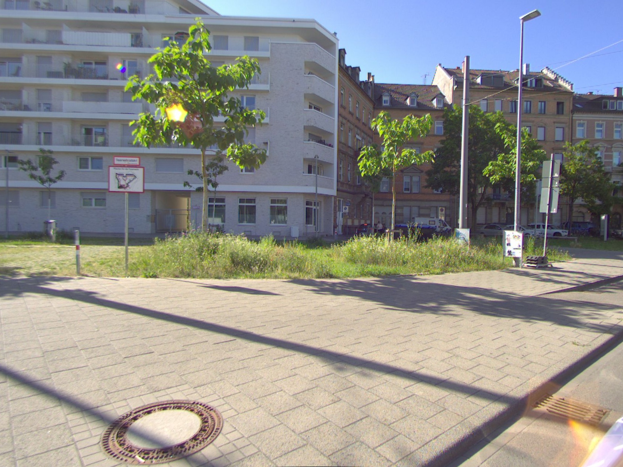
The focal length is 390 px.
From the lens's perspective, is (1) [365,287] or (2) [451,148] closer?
(1) [365,287]

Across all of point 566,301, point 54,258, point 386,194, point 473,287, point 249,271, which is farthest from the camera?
point 386,194

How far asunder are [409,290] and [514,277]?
171 inches

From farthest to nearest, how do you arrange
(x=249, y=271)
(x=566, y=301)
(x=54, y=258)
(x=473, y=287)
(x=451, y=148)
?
1. (x=451, y=148)
2. (x=54, y=258)
3. (x=249, y=271)
4. (x=473, y=287)
5. (x=566, y=301)

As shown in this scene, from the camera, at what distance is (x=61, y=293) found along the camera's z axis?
21.5 feet

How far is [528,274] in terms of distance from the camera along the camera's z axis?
11070mm

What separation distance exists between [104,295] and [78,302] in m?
0.55

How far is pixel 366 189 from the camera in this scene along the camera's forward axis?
140ft

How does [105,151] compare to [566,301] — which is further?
[105,151]

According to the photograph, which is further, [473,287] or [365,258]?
[365,258]

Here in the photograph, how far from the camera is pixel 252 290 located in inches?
287

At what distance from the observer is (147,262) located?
969 cm

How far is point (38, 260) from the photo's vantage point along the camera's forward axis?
11.1 m

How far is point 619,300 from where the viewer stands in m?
7.83

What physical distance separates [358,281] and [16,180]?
36.9 m

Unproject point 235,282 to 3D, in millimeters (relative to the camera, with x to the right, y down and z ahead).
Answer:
(-1572, 982, 8071)

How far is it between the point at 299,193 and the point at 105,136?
1710cm

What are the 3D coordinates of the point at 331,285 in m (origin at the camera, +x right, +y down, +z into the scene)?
(0.43, 1.05, 8.09)

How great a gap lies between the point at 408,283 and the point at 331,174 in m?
29.2

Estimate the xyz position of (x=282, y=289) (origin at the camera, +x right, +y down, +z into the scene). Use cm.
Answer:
(-56, 104, 749)

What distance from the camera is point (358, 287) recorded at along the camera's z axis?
7996 mm

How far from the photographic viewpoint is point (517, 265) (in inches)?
525

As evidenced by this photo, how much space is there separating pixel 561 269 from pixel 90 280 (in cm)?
1374
